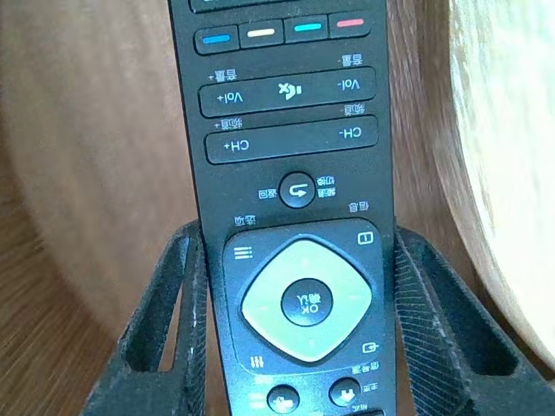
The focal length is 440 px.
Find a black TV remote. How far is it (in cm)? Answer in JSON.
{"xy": [285, 63], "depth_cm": 10.3}
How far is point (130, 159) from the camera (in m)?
0.222
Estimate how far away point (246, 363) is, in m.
0.116
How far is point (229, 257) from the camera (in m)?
0.109
